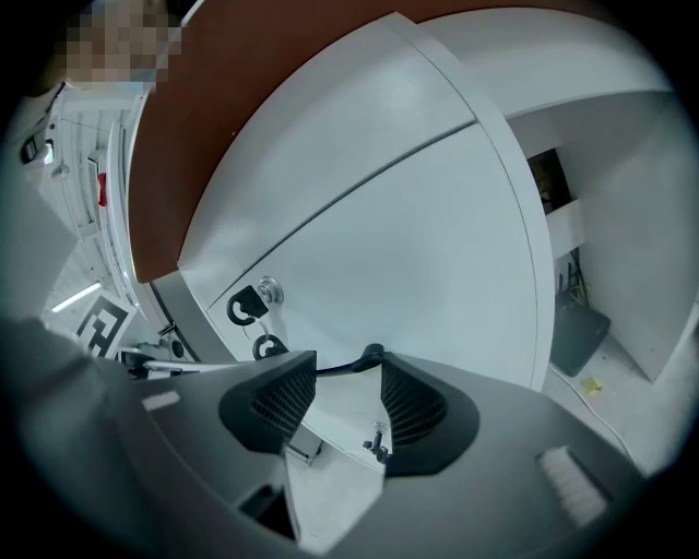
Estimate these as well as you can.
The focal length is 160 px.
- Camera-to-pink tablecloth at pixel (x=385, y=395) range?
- can't see any pink tablecloth
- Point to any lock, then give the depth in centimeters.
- (x=268, y=290), 10.9 cm
